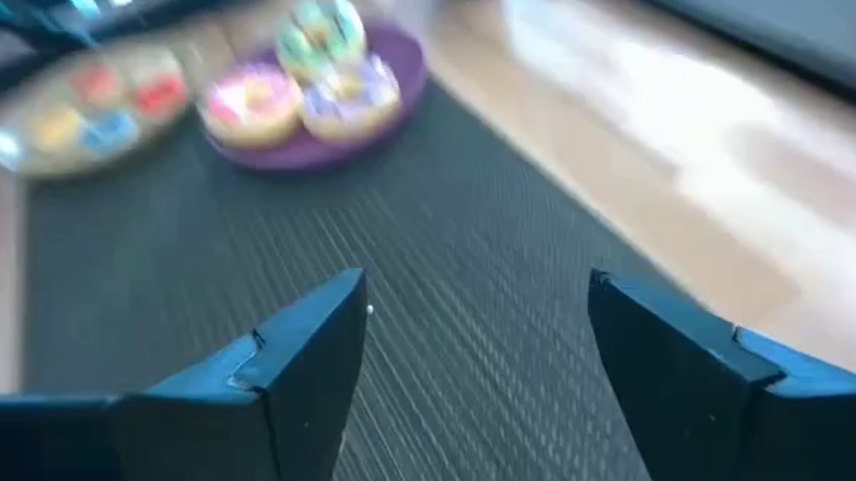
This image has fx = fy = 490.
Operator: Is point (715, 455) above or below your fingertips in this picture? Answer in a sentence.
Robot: In the picture, point (715, 455) is below the fingertips.
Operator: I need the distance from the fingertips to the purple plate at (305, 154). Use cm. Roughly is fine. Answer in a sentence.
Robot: The distance from the fingertips to the purple plate is 30 centimeters.
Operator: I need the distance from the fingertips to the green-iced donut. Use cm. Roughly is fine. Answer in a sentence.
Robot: The distance from the fingertips to the green-iced donut is 39 centimeters.
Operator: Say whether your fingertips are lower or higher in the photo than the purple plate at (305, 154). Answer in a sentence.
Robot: The fingertips are lower in the photo.
